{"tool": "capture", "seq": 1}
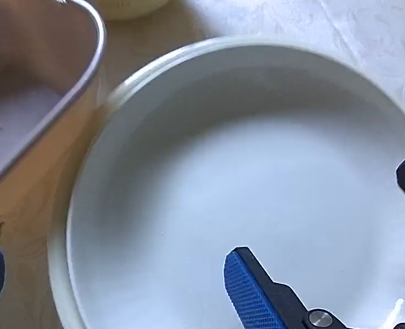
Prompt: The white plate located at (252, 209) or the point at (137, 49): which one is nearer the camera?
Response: the white plate located at (252, 209)

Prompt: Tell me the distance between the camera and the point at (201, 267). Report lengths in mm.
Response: 144 mm

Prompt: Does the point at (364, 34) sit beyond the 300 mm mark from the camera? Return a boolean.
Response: false

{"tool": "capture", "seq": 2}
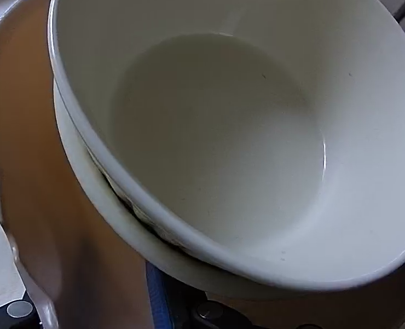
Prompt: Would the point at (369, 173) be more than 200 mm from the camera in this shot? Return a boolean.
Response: false

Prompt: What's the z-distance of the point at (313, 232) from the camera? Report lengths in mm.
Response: 100 mm

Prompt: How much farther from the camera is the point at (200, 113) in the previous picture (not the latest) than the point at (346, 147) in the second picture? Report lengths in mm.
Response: 48 mm

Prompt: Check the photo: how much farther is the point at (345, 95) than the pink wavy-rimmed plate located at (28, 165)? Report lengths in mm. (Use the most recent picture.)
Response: 33 mm

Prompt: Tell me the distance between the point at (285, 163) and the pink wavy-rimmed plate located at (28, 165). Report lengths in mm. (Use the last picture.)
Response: 83 mm

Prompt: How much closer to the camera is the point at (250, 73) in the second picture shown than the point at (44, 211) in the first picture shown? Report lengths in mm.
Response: 43 mm

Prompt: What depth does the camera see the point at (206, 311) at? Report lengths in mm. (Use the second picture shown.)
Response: 79 mm

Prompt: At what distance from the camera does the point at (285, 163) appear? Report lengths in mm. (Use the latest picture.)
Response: 115 mm

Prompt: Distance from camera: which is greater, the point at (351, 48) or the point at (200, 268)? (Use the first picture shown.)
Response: the point at (351, 48)

